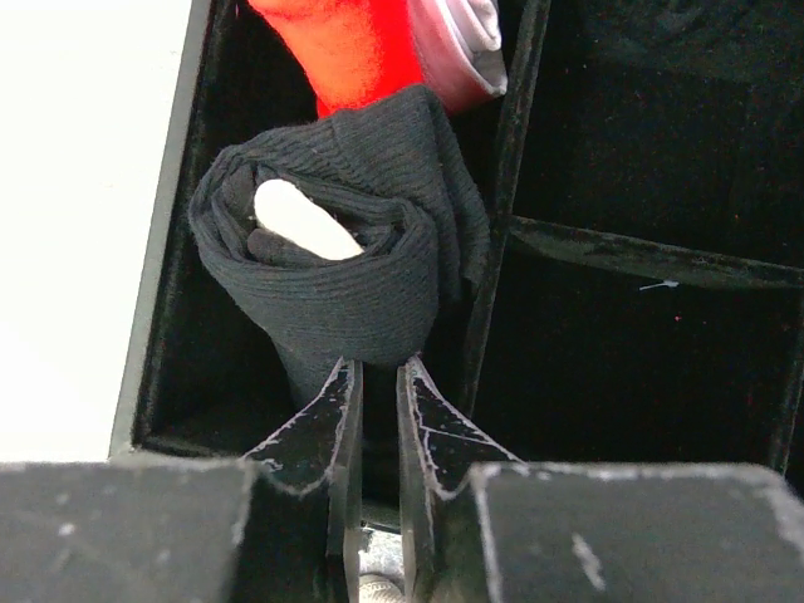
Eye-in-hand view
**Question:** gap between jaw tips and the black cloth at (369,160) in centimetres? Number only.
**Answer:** 5.5

